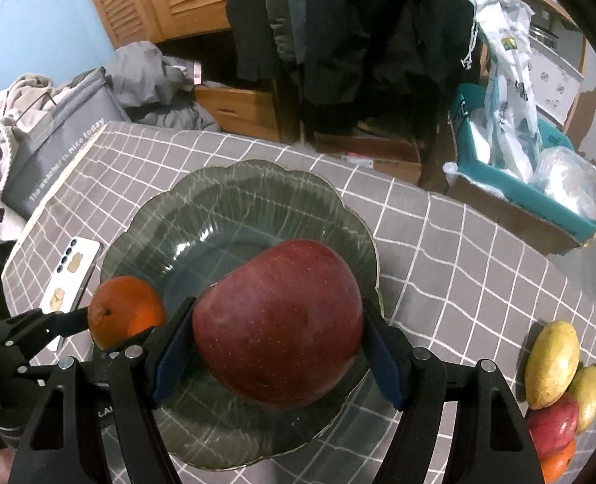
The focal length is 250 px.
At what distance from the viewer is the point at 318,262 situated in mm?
89

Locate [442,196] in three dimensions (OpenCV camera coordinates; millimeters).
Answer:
(142, -43, 215)

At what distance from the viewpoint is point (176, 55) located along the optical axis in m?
0.636

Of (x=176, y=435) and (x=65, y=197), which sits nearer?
(x=176, y=435)

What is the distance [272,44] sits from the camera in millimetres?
386

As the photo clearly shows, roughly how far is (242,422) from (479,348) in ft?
0.656

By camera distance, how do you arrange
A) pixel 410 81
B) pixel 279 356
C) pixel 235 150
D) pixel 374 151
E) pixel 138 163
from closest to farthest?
1. pixel 279 356
2. pixel 235 150
3. pixel 138 163
4. pixel 410 81
5. pixel 374 151

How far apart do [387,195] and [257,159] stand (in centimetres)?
13.7

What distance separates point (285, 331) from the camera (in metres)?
0.076

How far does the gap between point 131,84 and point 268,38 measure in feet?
1.374

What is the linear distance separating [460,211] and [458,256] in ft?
0.156

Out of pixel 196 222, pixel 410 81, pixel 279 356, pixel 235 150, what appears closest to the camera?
pixel 279 356

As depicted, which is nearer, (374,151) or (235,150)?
(235,150)

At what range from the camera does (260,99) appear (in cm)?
62.7

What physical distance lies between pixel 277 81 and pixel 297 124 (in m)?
0.187

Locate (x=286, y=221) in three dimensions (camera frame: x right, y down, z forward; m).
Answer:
(-0.010, -0.019, 0.231)

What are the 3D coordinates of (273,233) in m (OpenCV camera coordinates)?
(-0.023, -0.008, 0.232)

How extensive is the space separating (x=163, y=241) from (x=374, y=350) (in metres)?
0.236

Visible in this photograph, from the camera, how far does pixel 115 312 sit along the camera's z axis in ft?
0.441

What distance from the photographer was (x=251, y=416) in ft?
0.508

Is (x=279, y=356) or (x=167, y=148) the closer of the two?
(x=279, y=356)

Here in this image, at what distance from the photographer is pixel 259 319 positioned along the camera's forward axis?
0.076 m

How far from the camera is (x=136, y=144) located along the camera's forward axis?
0.319m
